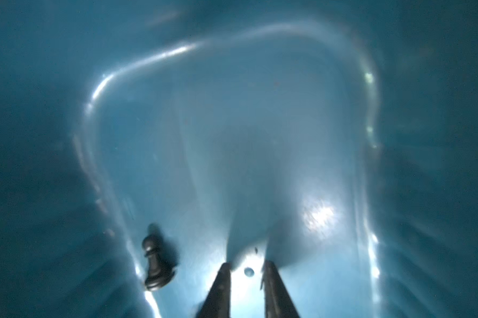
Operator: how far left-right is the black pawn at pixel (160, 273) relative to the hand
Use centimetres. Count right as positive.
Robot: -4.9
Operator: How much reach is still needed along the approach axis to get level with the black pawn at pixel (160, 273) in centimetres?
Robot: 0.8
